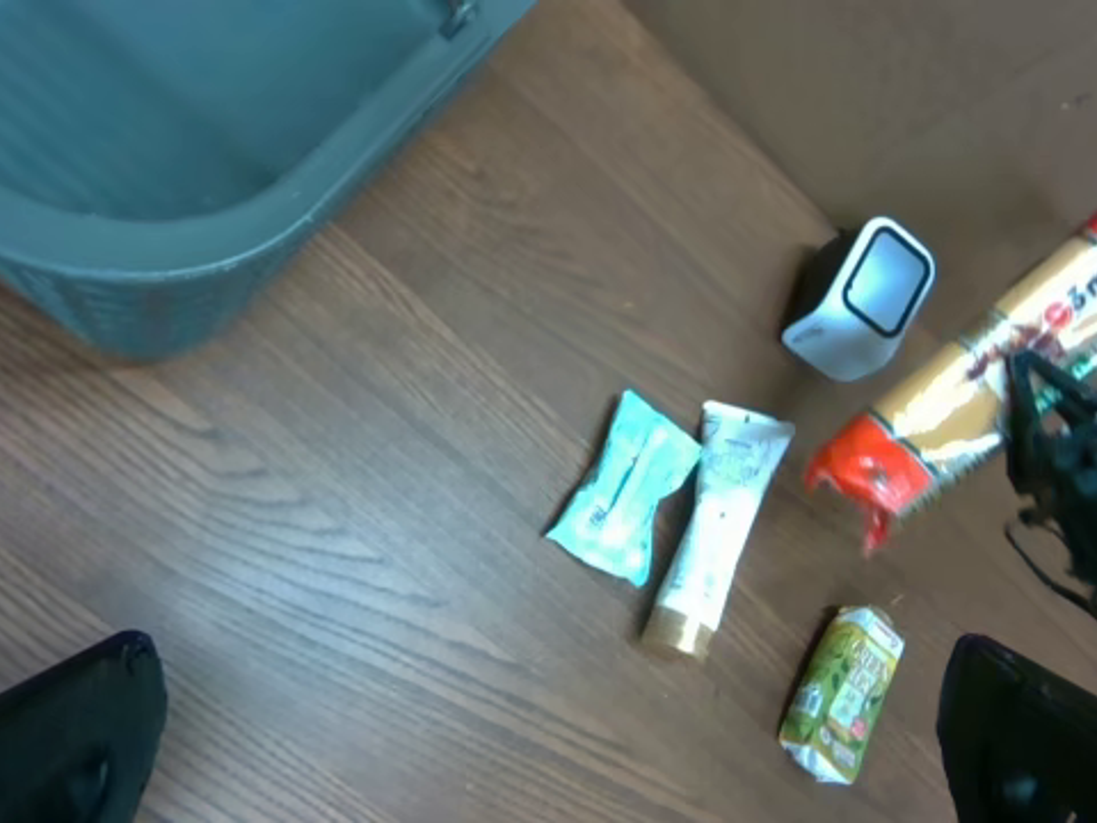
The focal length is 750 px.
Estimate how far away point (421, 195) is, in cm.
54.6
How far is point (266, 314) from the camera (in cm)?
47.9
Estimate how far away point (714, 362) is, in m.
0.639
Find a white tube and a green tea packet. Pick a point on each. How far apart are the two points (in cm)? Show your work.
White tube: at (746, 437), depth ≈ 59.4 cm
Green tea packet: at (837, 707), depth ≈ 57.8 cm
Gap in the image plane ≈ 22.2 cm
Depth gap = 59.4 - 57.8 = 1.6 cm
Total distance = √(gap in the image plane² + depth gap²) = √(22.2² + 1.6²) = 22.3 cm
